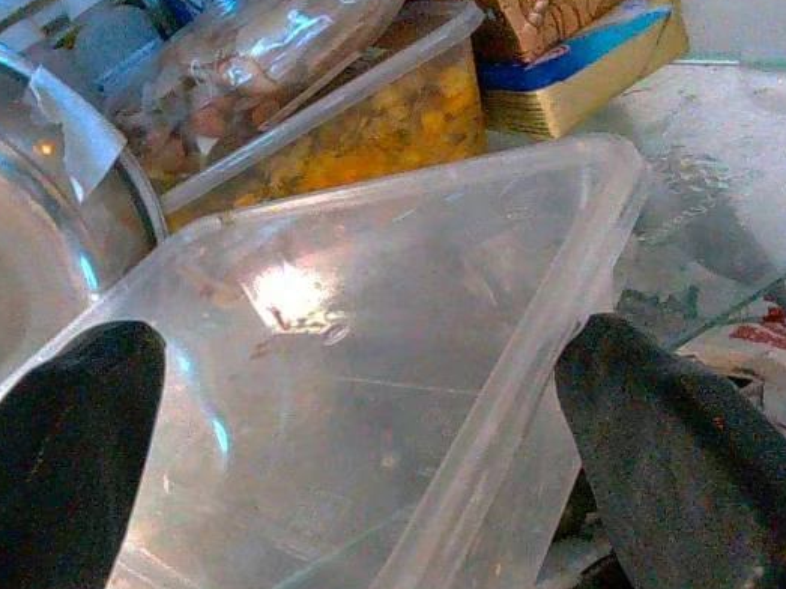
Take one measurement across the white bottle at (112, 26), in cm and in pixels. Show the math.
True size ≈ 4.0 cm
Edges: (76, 54), (137, 8)
Apparent size = sqrt((137 - 76)^2 + (54 - 8)^2) = 76 px
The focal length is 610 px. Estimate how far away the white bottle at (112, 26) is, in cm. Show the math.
Depth = focal length * true size / apparent size = 610 * 4.0 / 76 = 32.1 cm
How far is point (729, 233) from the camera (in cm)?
26.3
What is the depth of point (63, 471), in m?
0.066
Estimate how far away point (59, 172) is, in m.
0.206
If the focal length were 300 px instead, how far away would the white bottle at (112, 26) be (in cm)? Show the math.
Depth = focal length * true size / apparent size = 300 * 4.0 / 76 = 15.8 cm
